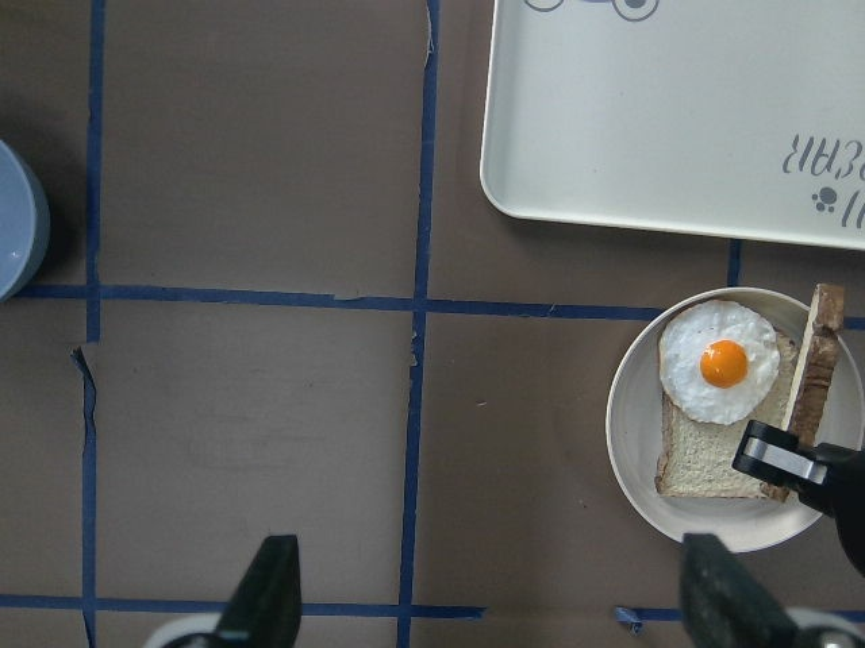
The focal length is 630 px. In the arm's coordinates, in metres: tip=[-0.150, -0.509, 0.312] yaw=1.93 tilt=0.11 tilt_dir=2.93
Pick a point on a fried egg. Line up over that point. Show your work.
Fried egg: at (719, 347)
Where the gripper would land: (431, 394)
Error right in the image ≈ 0.207 m
Error up in the image ≈ 0.032 m
Image right, in the arm's axes = (cos(yaw), sin(yaw)) = (cos(1.93), sin(1.93)) = (-0.352, 0.936)
Image up, in the arm's axes = (-sin(yaw), cos(yaw)) = (-0.936, -0.352)
Move = error right × image right + error up × image up = 0.207 × (-0.352, 0.936) + 0.032 × (-0.936, -0.352) = (-0.103, 0.182) m
Goal = tip + move = (-0.150, -0.509) + (-0.103, 0.182) = (-0.253, -0.327) m
Length of the move = √((-0.103)² + 0.182²) = 0.209 m
Lined up to begin with (within 0.02 m)? 0.209 ≥ 0.02, so no
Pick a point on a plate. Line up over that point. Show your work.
Plate: at (749, 525)
Where the gripper would land: (431, 394)
Error right in the image ≈ 0.240 m
Error up in the image ≈ -0.106 m
Image right, in the arm's axes = (cos(yaw), sin(yaw)) = (cos(1.93), sin(1.93)) = (-0.352, 0.936)
Image up, in the arm's axes = (-sin(yaw), cos(yaw)) = (-0.936, -0.352)
Move = error right × image right + error up × image up = 0.240 × (-0.352, 0.936) + (-0.106) × (-0.936, -0.352) = (0.015, 0.262) m
Goal = tip + move = (-0.150, -0.509) + (0.015, 0.262) = (-0.135, -0.247) m
Length of the move = √(0.015² + 0.262²) = 0.262 m
Lined up to begin with (within 0.02 m)? 0.262 ≥ 0.02, so no
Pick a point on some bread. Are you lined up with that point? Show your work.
Bread: at (698, 452)
Where the gripper would land: (431, 394)
Error right in the image ≈ 0.198 m
Error up in the image ≈ -0.048 m
Image right, in the arm's axes = (cos(yaw), sin(yaw)) = (cos(1.93), sin(1.93)) = (-0.352, 0.936)
Image up, in the arm's axes = (-sin(yaw), cos(yaw)) = (-0.936, -0.352)
Move = error right × image right + error up × image up = 0.198 × (-0.352, 0.936) + (-0.048) × (-0.936, -0.352) = (-0.025, 0.202) m
Goal = tip + move = (-0.150, -0.509) + (-0.025, 0.202) = (-0.175, -0.307) m
Length of the move = √((-0.025)² + 0.202²) = 0.204 m
Lined up (within 0.02 m)? 0.204 ≥ 0.02, so no
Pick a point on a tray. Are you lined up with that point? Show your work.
Tray: at (673, 115)
Where the gripper would land: (431, 394)
Error right in the image ≈ 0.187 m
Error up in the image ≈ 0.207 m
Image right, in the arm's axes = (cos(yaw), sin(yaw)) = (cos(1.93), sin(1.93)) = (-0.352, 0.936)
Image up, in the arm's axes = (-sin(yaw), cos(yaw)) = (-0.936, -0.352)
Move = error right × image right + error up × image up = 0.187 × (-0.352, 0.936) + 0.207 × (-0.936, -0.352) = (-0.260, 0.102) m
Goal = tip + move = (-0.150, -0.509) + (-0.260, 0.102) = (-0.410, -0.407) m
Length of the move = √((-0.260)² + 0.102²) = 0.279 m
Lined up (within 0.02 m)? 0.279 ≥ 0.02, so no
